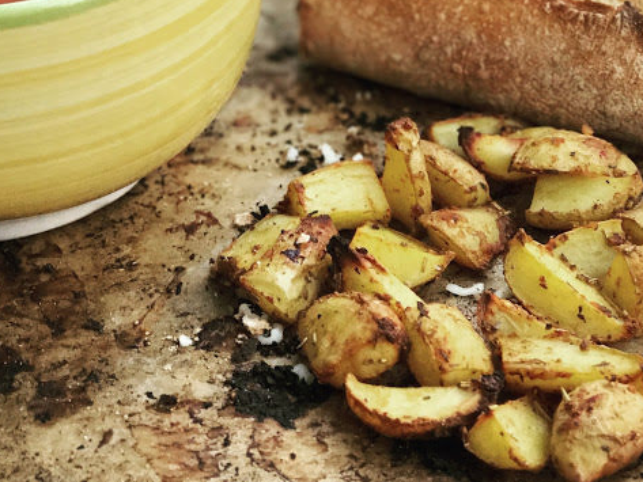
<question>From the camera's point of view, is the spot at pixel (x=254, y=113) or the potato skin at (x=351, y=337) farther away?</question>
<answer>the spot at pixel (x=254, y=113)</answer>
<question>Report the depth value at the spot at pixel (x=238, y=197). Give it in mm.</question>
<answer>roughly 576 millimeters</answer>
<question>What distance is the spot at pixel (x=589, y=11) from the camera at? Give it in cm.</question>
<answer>roughly 58.7 centimeters</answer>
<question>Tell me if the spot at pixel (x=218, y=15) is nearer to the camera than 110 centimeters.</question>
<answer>yes</answer>
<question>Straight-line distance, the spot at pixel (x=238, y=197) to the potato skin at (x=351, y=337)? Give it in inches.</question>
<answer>roughly 3.4 inches</answer>
